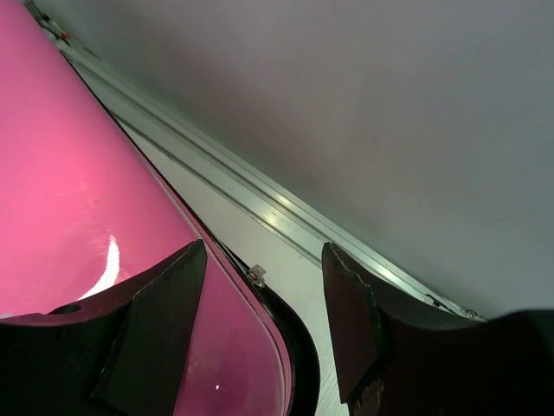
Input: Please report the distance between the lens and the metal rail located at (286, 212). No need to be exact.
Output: ~400 mm
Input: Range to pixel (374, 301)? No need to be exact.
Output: ~87 mm
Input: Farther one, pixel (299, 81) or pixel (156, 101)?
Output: Pixel (156, 101)
